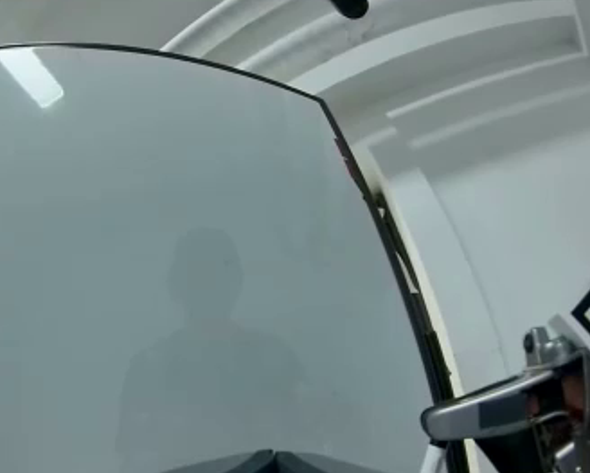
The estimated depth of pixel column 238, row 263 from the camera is 27.6 centimeters.
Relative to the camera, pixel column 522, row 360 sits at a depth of 48.8 centimeters.
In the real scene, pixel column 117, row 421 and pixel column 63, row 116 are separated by 37.1 centimeters, point to point.
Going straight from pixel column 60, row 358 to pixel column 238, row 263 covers 18.4 centimeters.
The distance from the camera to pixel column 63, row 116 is 28.7 centimeters.
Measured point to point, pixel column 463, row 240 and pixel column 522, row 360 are 33.2 centimeters apart.
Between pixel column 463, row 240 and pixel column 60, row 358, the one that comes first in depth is pixel column 60, row 358.
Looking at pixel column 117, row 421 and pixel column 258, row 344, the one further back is pixel column 258, row 344.
